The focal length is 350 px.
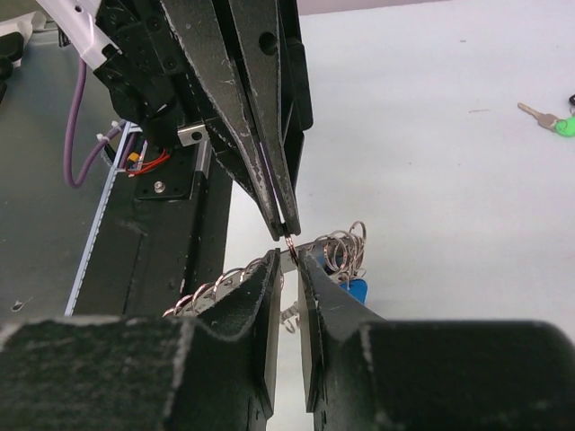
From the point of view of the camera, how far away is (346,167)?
425 mm

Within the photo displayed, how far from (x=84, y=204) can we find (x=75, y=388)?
482mm

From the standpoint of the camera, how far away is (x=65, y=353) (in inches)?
1.28

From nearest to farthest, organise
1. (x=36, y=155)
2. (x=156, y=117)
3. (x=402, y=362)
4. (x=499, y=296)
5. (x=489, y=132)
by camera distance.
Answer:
(x=402, y=362), (x=499, y=296), (x=156, y=117), (x=489, y=132), (x=36, y=155)

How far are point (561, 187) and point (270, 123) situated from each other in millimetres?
381

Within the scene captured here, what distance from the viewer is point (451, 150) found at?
1.374ft

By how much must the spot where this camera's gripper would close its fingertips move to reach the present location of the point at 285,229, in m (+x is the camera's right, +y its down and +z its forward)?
(-0.001, -0.012, 0.000)

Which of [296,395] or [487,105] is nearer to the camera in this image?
[296,395]

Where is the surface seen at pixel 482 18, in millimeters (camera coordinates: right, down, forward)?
(291, -303, 527)

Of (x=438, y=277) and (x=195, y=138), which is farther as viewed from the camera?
(x=438, y=277)

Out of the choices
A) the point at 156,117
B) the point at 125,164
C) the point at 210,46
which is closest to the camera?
the point at 210,46

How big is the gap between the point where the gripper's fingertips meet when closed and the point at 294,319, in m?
0.21

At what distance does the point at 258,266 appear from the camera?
0.394 ft

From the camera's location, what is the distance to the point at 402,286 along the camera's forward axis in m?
0.35

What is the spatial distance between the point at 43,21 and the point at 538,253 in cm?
89.1

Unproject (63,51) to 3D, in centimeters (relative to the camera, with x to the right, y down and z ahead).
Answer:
(-40.6, -29.5, 61.7)

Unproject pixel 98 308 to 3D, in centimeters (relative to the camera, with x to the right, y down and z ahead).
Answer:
(-20.6, 9.7, 37.1)

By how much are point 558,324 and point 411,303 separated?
129 millimetres

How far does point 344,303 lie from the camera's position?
0.09 metres

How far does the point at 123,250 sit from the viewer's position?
40.1 cm

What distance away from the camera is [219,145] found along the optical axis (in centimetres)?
19.4

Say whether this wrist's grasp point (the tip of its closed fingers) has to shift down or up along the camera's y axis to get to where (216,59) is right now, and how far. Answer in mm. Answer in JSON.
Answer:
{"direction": "up", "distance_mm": 82}

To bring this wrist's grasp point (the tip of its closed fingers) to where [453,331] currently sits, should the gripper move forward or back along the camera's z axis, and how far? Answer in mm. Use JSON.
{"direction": "back", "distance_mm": 116}

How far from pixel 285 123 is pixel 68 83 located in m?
0.57

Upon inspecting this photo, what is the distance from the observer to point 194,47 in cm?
14.3

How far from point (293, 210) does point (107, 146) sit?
0.44 metres
